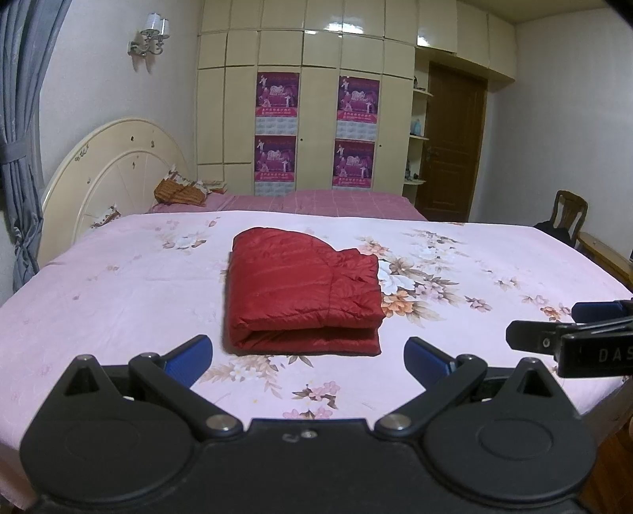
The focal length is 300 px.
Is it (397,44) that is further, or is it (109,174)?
(397,44)

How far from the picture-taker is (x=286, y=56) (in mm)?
2051

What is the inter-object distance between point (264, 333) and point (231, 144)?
240.7cm

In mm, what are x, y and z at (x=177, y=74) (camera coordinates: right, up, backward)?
(-991, 1435, -1741)

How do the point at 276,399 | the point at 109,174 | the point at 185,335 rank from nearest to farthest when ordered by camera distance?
the point at 276,399
the point at 185,335
the point at 109,174

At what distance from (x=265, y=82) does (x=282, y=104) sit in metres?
0.256

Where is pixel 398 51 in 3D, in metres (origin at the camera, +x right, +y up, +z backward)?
(0.789, 1.867, -2.014)

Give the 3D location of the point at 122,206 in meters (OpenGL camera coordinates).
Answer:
(-0.986, 0.309, -1.329)

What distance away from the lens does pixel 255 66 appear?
2.080m

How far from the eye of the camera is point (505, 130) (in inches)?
95.35

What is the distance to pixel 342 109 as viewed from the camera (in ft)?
7.583

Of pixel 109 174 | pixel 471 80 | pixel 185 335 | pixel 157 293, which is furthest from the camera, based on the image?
pixel 471 80

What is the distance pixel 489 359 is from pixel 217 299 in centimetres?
46.0

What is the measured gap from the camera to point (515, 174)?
2.393m

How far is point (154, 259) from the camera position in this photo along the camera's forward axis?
2.032ft

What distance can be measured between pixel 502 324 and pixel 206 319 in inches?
20.59

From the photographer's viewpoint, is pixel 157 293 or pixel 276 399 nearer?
pixel 276 399

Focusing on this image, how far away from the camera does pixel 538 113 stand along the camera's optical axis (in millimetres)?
1869

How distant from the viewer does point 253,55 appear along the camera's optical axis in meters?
2.025

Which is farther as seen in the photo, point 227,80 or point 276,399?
point 227,80

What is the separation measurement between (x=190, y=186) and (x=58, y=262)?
56.86 inches

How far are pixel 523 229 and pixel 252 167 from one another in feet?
7.172

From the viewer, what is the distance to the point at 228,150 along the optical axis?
242.9 centimetres
